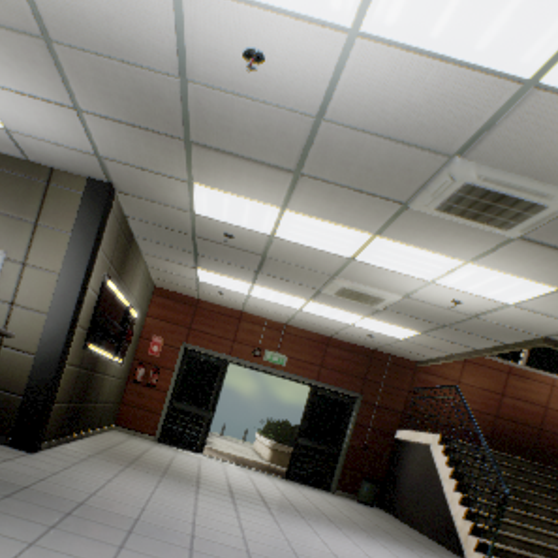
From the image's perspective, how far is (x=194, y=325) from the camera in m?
13.2

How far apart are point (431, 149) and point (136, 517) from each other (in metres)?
3.72

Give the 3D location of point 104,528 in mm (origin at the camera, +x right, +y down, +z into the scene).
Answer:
(-1324, 1890, 4162)

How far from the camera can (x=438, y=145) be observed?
15.0ft

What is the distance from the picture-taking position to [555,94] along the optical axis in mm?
3757

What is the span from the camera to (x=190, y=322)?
1316 cm

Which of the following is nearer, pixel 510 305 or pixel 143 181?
pixel 143 181

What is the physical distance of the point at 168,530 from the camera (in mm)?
4723

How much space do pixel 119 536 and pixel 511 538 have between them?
6758 millimetres

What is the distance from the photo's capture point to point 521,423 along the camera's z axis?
13.6 metres

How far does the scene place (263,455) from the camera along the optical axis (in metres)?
26.6

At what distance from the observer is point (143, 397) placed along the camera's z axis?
1269 centimetres

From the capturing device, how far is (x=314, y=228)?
6.86 meters

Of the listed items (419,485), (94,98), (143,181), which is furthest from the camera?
(419,485)

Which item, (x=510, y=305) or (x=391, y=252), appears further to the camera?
(x=510, y=305)

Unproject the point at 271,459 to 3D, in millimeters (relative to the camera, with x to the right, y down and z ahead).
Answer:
(-377, 7826, 24966)

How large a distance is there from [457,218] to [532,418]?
9777mm

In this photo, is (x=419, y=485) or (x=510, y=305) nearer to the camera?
(x=510, y=305)

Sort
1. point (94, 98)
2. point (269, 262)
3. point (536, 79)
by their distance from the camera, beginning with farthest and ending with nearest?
point (269, 262)
point (94, 98)
point (536, 79)

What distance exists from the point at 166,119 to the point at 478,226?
9.15 ft

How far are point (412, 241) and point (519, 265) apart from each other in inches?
41.3

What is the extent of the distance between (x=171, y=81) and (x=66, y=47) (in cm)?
78

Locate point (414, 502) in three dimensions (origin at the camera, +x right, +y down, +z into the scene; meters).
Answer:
(2.52, 4.27, 11.15)
